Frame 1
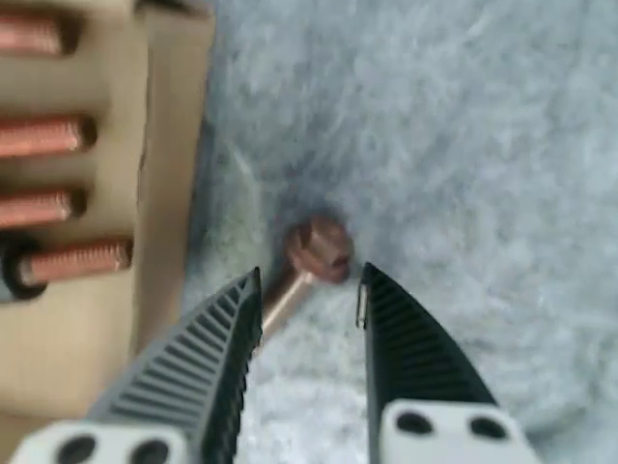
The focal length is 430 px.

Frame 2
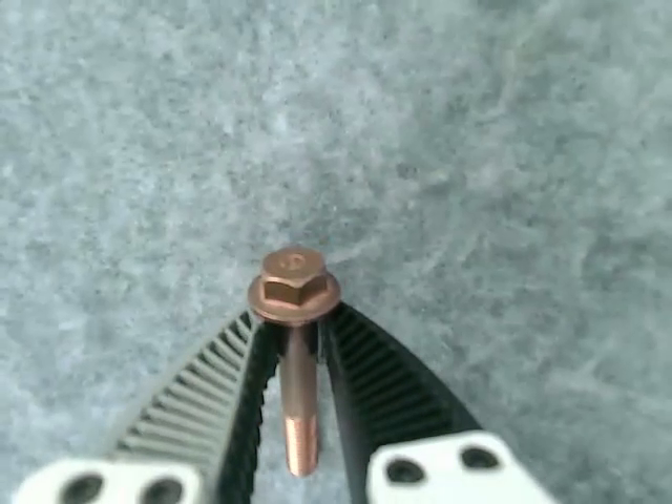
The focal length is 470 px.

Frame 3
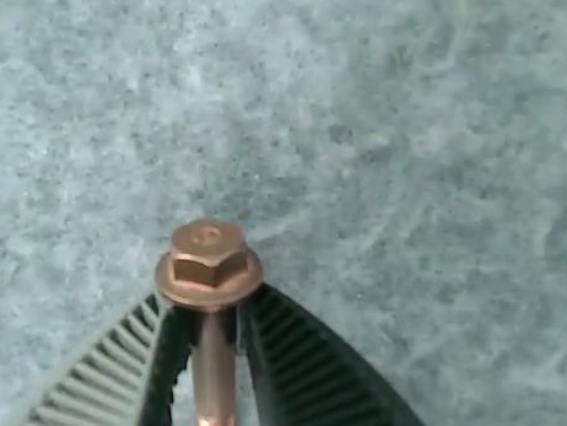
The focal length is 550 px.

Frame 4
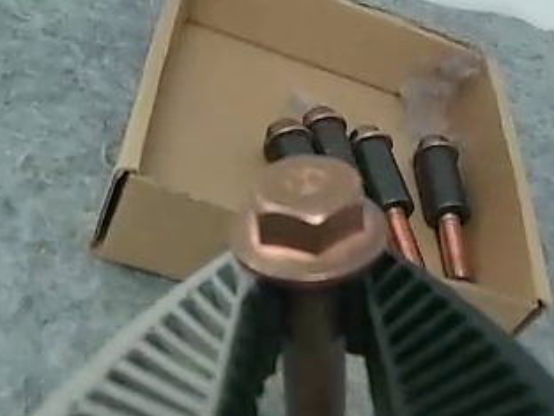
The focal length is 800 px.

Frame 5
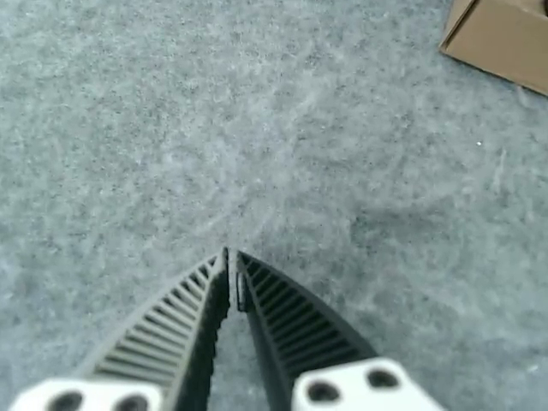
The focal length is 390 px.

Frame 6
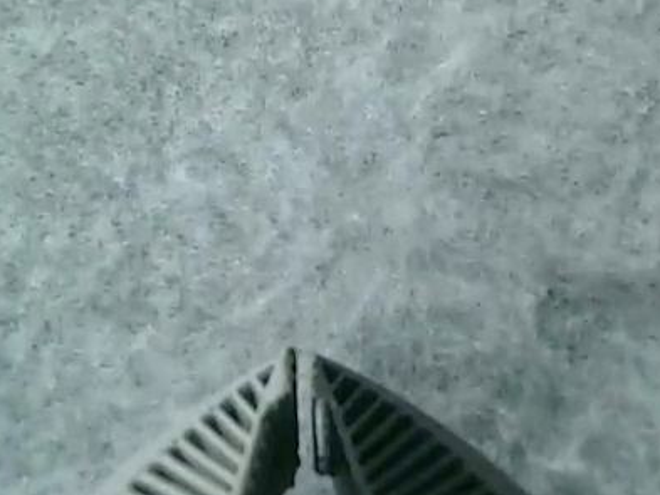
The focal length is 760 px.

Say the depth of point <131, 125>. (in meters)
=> 0.190 metres.
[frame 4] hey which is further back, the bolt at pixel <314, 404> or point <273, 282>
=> The bolt at pixel <314, 404>.
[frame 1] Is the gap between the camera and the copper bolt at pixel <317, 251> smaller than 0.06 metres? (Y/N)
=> N.
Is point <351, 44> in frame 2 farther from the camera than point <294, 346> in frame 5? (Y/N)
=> Y.
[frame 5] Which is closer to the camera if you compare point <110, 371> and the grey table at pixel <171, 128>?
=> Point <110, 371>.
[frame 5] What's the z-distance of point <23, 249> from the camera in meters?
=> 0.168 metres.
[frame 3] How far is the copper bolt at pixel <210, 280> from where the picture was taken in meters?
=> 0.109 metres.
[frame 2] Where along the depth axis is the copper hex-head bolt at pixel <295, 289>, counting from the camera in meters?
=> 0.107 metres.
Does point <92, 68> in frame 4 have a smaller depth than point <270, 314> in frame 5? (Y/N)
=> N.
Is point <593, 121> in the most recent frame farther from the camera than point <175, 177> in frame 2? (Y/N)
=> Y.
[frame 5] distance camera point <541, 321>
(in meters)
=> 0.167 metres.
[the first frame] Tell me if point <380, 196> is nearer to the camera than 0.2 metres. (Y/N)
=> Y.
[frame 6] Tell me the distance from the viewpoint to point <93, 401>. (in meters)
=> 0.169 metres.
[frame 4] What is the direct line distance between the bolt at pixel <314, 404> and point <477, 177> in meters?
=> 0.264 metres.
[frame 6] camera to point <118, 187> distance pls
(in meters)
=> 0.185 metres.
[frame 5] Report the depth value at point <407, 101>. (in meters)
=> 0.199 metres.
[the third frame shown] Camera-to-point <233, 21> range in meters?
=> 0.124 metres.
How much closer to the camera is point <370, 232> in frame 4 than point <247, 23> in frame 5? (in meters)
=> 0.092 metres.
